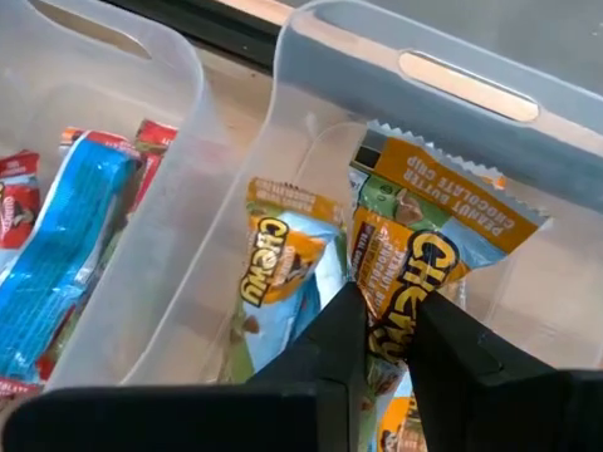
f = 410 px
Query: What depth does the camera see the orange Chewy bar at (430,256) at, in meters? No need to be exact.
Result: 0.08 meters
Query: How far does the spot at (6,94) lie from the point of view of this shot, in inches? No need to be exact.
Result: 10 inches
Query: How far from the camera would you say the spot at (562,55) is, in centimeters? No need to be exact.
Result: 96 centimeters
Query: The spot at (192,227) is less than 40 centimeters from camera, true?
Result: Yes
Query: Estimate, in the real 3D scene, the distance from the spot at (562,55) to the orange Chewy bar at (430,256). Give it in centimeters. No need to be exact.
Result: 116 centimeters
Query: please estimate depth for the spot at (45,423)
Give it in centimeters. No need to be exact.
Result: 4 centimeters
